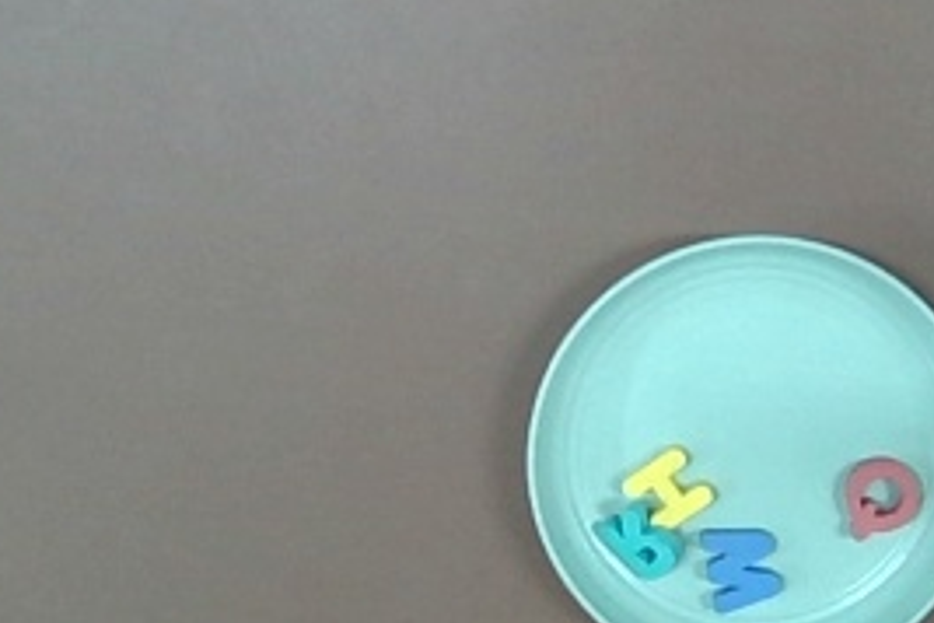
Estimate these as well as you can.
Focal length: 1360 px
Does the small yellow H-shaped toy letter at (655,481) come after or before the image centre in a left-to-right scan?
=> after
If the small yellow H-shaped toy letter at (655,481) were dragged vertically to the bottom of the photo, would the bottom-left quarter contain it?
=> no
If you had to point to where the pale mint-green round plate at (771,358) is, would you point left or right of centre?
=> right
